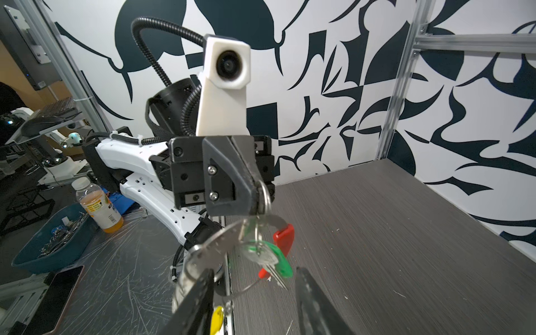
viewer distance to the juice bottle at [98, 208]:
60.0 centimeters
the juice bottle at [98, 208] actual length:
19.9 centimeters
